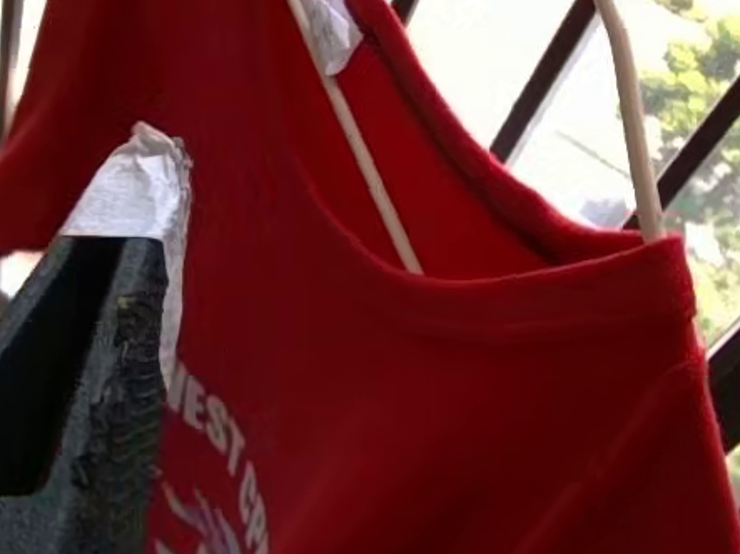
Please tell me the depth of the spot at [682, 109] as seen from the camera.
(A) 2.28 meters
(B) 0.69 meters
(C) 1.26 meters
(B)
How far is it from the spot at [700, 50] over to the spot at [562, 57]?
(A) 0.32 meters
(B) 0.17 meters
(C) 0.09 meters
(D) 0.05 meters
(C)
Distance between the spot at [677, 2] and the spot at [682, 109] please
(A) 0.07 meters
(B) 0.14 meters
(A)
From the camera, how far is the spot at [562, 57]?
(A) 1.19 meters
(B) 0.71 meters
(B)
